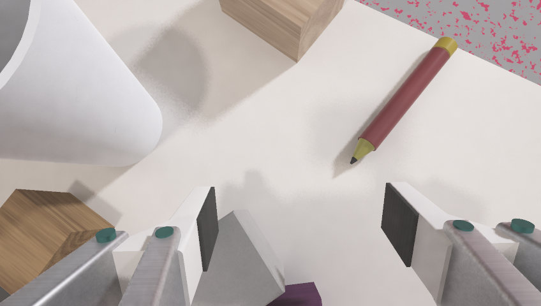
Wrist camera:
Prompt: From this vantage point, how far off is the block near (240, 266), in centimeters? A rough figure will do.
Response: 11 cm

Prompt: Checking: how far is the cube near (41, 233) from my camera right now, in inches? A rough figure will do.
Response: 5 in

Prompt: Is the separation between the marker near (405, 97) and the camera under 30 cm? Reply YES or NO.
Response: YES

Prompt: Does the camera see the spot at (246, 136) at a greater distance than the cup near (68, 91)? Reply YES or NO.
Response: YES

